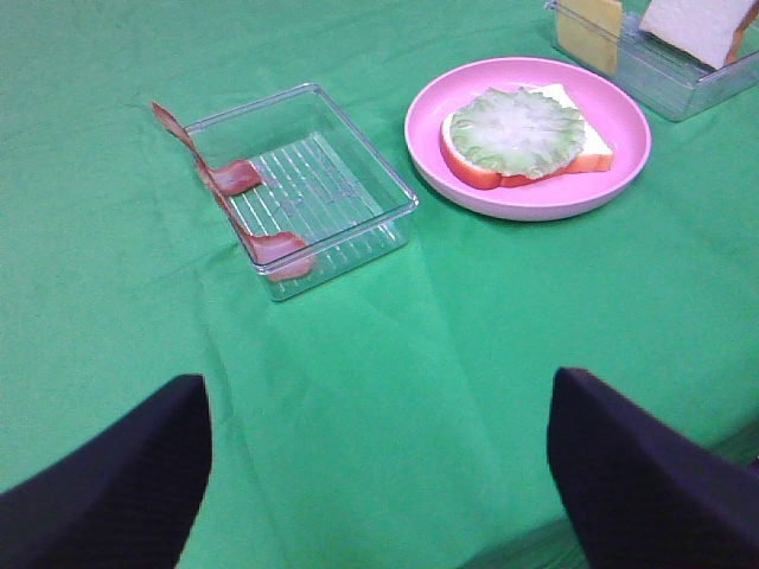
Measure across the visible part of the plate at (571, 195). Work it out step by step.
Real size ~ 20.8 cm
Edges: (406, 139), (650, 139)
Size in the image = 650 - 406 = 244 px
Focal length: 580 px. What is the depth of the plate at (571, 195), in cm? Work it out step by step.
Depth = focal length * real size / size in the image = 580 * 20.8 / 244 = 49.4 cm
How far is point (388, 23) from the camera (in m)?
0.711
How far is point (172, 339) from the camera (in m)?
0.429
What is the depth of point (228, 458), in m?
0.369
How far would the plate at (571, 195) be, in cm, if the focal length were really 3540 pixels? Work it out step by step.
Depth = focal length * real size / size in the image = 3540 * 20.8 / 244 = 301.8 cm
